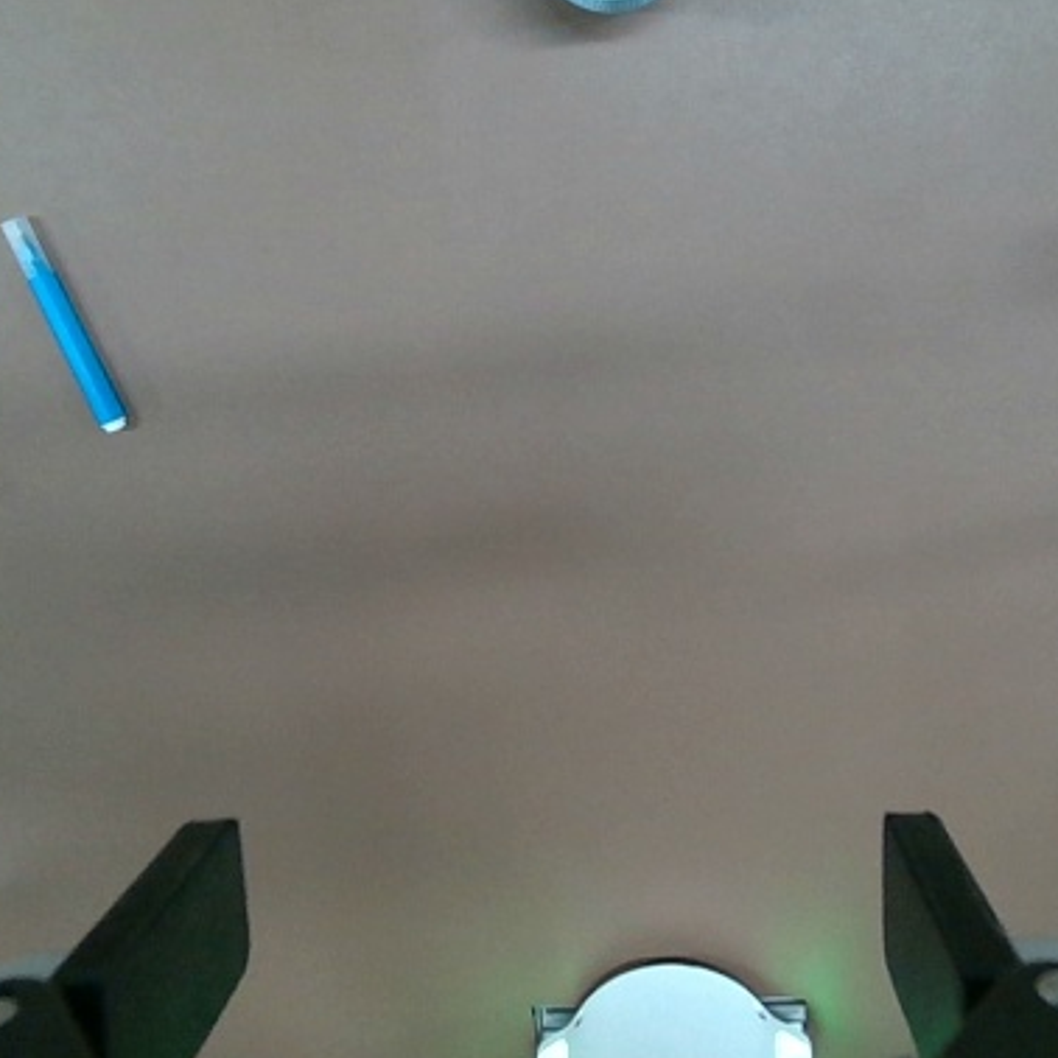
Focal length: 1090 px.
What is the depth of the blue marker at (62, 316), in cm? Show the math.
True size ≈ 13.3 cm
Endpoints: (14, 220), (119, 430)
Size in the image = sqrt((119 - 14)^2 + (430 - 220)^2) = 235 px
Depth = focal length * true size / size in the image = 1090 * 13.3 / 235 = 61.7 cm
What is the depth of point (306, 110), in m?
0.60
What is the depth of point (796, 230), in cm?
60.8
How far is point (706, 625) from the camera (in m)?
0.67
